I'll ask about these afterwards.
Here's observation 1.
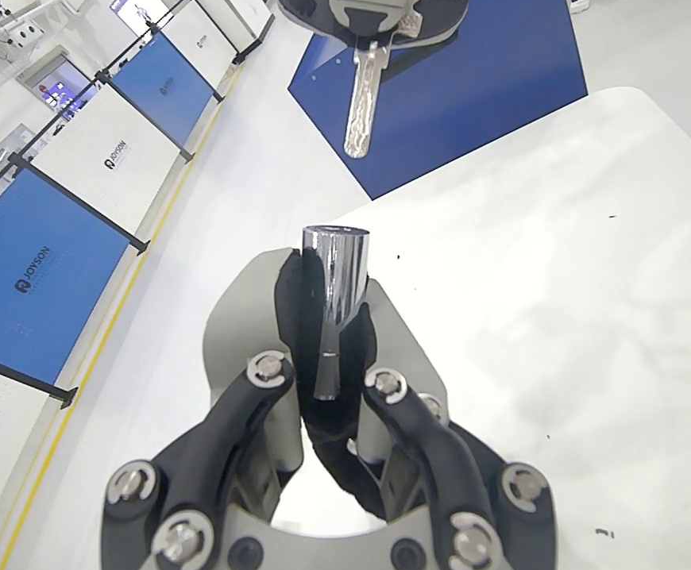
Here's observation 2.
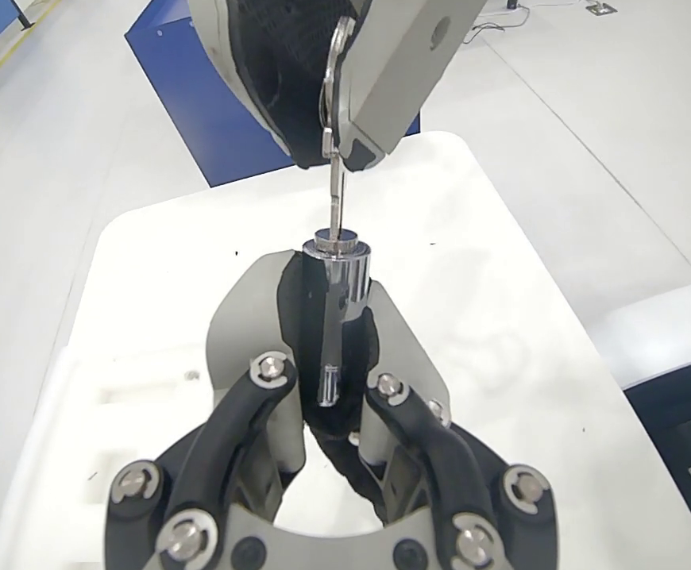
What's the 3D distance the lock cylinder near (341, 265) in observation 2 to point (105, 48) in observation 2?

3.780 meters

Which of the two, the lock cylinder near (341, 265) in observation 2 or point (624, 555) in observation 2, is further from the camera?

point (624, 555) in observation 2

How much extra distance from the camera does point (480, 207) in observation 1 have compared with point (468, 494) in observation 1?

0.468 meters

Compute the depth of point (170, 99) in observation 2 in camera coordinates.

0.580 meters

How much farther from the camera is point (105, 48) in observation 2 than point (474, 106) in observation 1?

2.214 meters

